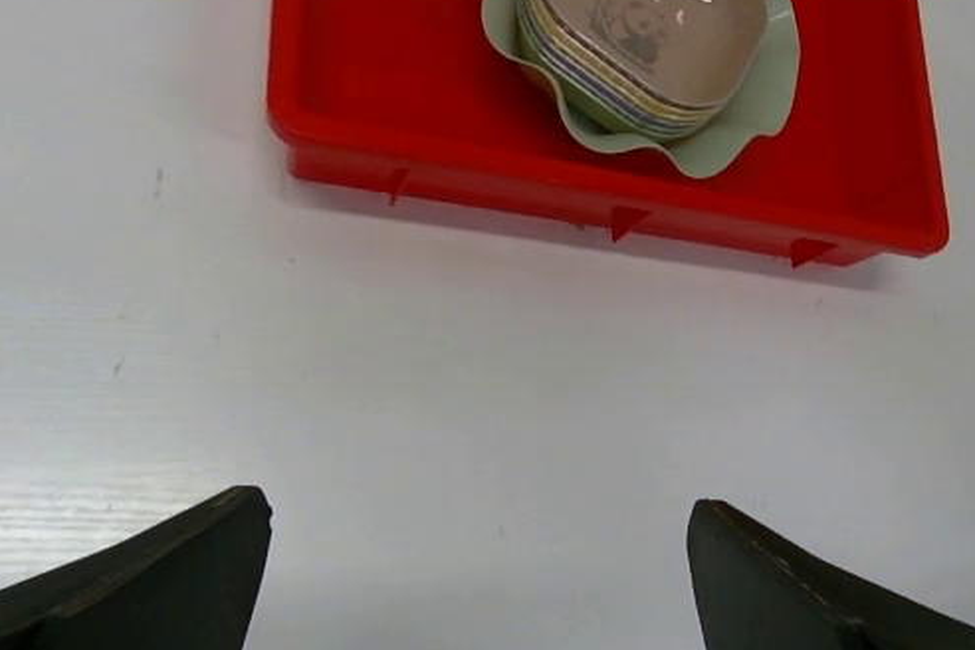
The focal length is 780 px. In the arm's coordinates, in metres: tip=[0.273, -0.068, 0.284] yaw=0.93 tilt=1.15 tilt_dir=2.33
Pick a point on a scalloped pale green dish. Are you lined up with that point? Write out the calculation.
Scalloped pale green dish: pixel (758, 111)
Going straight down, the gripper lands at: (296, 570)
Gap right in the image ≈ 0.259 m
Gap up in the image ≈ 0.294 m
Image right, in the arm's axes = (cos(yaw), sin(yaw)) = (cos(0.93), sin(0.93)) = (0.598, 0.802)
Image up, in the arm's axes = (-sin(yaw), cos(yaw)) = (-0.802, 0.598)
Move = gap right · image right + gap up · image up = 0.259 · (0.598, 0.802) + 0.294 · (-0.802, 0.598) = (-0.081, 0.384) m
Goal = tip + move = (0.273, -0.068) + (-0.081, 0.384) = (0.192, 0.316) m
Length of the move = √((-0.081)² + 0.384²) = 0.392 m
Lined up (within 0.02 m)? 0.392 ≥ 0.02, so no
